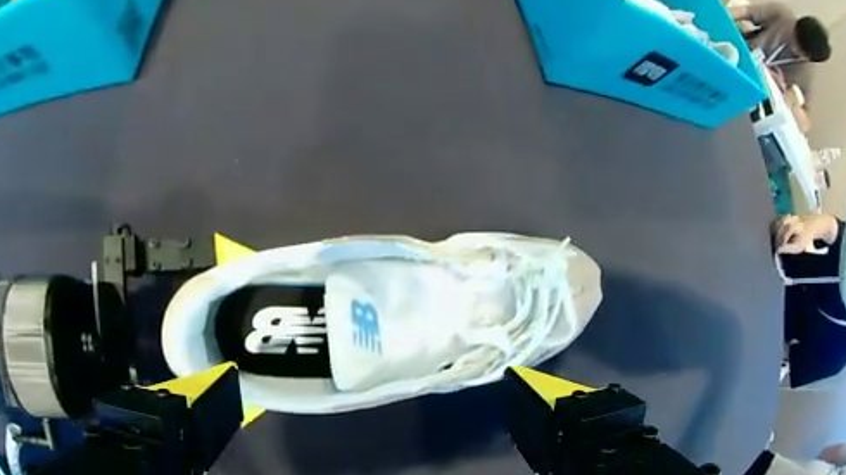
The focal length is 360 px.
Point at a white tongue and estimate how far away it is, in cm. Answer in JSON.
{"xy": [396, 313], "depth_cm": 17.0}
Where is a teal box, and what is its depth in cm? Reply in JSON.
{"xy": [577, 7], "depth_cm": 24.5}
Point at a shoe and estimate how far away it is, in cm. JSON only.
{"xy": [346, 323], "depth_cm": 16.2}
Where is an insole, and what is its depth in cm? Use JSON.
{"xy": [270, 327], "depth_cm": 21.0}
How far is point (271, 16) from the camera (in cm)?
29.5
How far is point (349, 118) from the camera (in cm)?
28.5
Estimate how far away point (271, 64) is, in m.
0.285
